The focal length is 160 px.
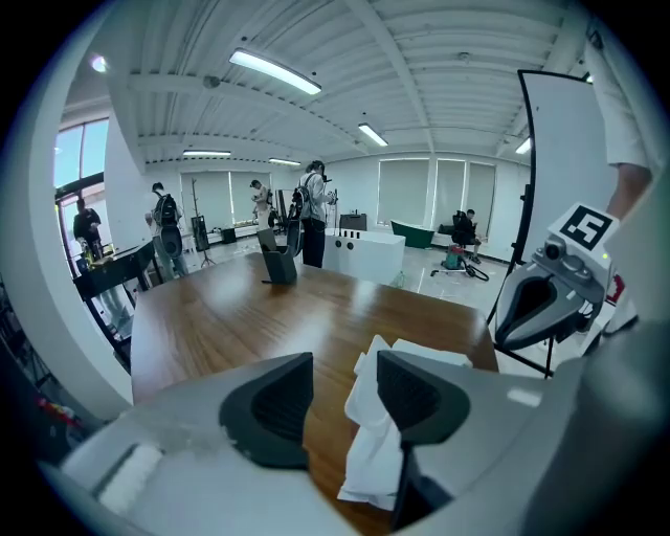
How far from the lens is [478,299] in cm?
179.0

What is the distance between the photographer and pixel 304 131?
2851 millimetres

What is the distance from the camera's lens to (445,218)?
363.2cm

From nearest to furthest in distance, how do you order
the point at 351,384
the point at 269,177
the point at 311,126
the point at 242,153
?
the point at 351,384 → the point at 311,126 → the point at 242,153 → the point at 269,177

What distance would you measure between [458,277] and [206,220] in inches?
261.21

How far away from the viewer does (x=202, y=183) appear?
138.36 inches

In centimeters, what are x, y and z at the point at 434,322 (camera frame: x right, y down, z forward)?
(20.5, 10.9, 30.1)

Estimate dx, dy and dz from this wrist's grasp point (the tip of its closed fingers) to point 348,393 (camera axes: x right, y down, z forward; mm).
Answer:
(4, 106, 69)

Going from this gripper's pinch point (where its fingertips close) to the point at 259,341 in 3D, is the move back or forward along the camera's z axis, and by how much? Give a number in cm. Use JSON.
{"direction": "forward", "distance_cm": 14.5}

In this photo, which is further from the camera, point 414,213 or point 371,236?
point 414,213

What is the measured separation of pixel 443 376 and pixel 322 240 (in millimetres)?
1968

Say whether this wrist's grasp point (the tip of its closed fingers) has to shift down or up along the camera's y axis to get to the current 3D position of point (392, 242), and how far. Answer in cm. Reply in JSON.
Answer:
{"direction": "up", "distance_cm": 44.4}

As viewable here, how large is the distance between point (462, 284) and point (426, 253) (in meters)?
1.534

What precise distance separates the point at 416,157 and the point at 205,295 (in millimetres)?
5040

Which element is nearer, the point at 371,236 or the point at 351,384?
the point at 351,384

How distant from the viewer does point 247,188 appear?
4630 mm

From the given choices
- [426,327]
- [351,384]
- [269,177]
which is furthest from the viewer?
[269,177]

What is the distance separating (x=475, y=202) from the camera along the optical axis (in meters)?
3.062

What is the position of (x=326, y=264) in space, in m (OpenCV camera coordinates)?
(-0.211, -0.126, 2.515)

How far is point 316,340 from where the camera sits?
0.267m

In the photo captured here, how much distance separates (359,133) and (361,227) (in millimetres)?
2634

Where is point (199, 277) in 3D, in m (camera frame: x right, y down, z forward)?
(-0.547, 0.022, 0.501)

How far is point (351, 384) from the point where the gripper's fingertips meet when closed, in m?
0.129

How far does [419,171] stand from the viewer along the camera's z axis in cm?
357.0

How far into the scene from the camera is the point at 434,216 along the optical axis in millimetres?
3773

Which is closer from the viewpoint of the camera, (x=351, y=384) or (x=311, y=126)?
(x=351, y=384)

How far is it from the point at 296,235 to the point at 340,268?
0.887 meters
